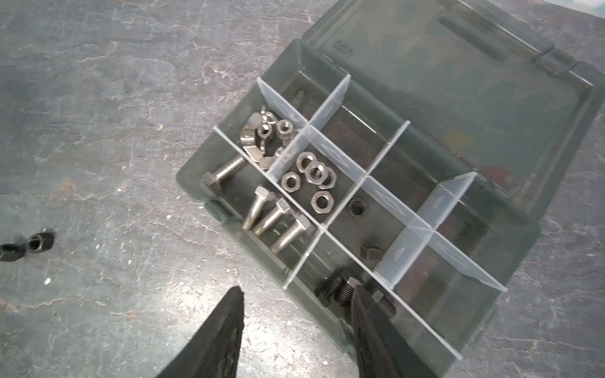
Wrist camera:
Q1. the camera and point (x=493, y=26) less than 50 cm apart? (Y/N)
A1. Y

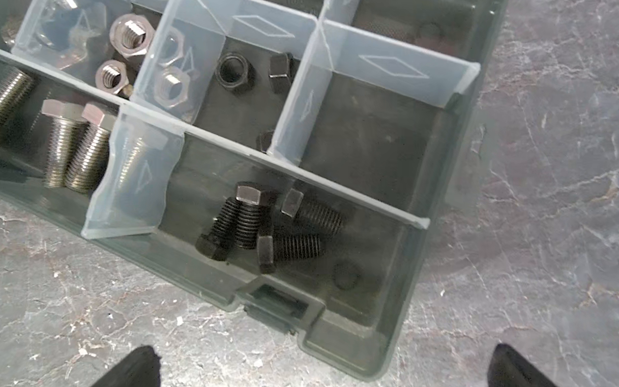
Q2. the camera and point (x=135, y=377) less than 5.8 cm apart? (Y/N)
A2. N

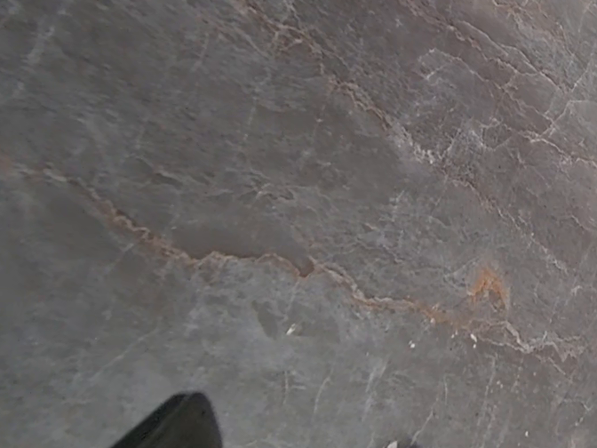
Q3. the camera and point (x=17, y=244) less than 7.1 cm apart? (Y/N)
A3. N

